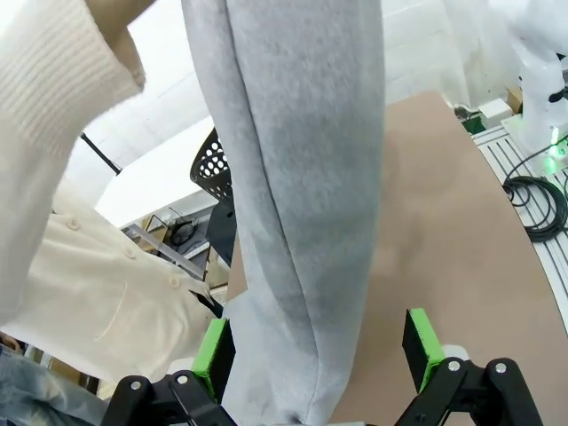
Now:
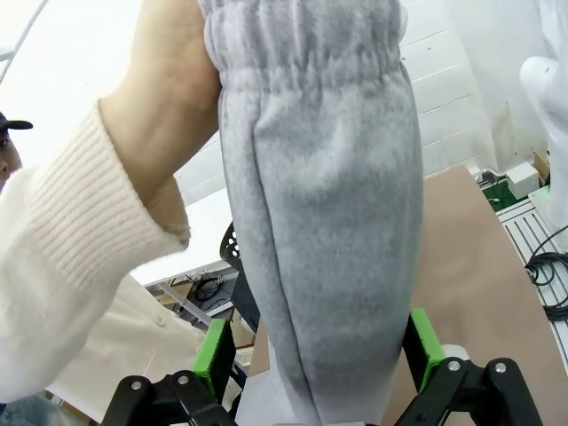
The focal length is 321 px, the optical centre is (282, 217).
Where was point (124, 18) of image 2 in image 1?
out of view
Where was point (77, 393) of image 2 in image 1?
[54, 332]
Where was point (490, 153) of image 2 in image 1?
[462, 88]
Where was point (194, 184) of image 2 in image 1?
[163, 126]
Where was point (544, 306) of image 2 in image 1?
[524, 227]
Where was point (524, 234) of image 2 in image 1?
[497, 158]
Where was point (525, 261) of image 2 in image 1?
[500, 181]
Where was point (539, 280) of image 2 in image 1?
[515, 202]
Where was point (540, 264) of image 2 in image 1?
[516, 187]
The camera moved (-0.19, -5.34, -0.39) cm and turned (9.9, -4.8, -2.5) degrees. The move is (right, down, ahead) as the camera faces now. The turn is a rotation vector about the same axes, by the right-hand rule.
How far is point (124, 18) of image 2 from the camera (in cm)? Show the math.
Same point in image 1: out of view, so can't triangulate
Depth ≈ 144.0 cm
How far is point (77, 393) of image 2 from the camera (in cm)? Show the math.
Same point in image 1: (54, 332)
Lens distortion: too large to triangulate
Depth ≈ 39.8 cm
